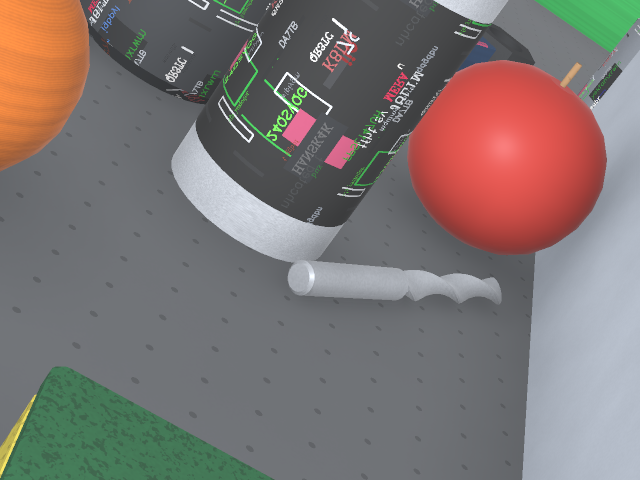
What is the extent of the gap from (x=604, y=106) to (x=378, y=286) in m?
0.243

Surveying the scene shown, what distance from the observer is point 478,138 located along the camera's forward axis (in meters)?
0.443

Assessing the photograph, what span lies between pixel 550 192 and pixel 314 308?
12.0 cm

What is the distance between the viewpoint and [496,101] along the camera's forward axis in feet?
1.460

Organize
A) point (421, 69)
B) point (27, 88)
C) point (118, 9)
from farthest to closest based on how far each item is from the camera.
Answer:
point (118, 9)
point (421, 69)
point (27, 88)

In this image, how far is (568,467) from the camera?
32.9 centimetres

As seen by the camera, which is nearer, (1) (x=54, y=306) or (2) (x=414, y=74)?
(1) (x=54, y=306)

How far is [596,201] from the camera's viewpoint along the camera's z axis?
18.47 inches

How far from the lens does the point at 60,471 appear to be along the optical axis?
201mm

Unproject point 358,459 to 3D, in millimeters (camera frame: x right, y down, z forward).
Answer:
(10, 55, 314)

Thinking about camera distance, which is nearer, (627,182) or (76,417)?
(76,417)

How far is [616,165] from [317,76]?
0.184 metres

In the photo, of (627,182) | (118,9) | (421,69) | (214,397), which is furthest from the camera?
(627,182)

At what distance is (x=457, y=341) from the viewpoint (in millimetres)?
406

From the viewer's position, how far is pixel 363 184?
0.375 metres

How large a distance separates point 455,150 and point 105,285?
0.577 ft

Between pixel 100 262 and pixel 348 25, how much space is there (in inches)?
3.72

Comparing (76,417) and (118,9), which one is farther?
(118,9)

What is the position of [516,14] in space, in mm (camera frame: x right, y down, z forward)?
(148, -170, 942)

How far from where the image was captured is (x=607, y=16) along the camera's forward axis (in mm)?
1044

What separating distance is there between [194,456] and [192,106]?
8.95 inches

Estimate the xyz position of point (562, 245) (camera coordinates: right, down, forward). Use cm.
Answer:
(9.5, 0.2, 48.9)

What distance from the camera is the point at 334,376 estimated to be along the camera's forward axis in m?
0.341
